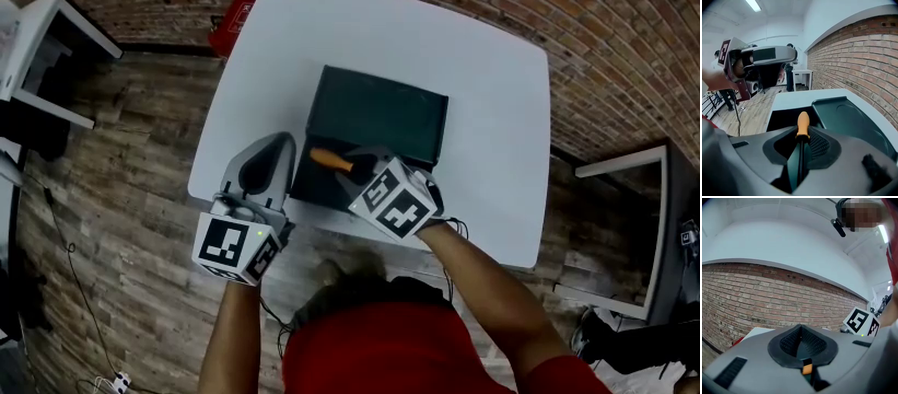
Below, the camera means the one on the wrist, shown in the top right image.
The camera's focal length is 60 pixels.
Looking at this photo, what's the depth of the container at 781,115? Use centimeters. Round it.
roughly 16cm
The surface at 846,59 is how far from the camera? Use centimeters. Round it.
roughly 46cm
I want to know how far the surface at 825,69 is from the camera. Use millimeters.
roughly 930mm
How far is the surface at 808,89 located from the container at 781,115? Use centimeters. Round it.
roughly 215cm
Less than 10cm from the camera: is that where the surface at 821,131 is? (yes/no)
yes
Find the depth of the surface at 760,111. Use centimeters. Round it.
roughly 121cm
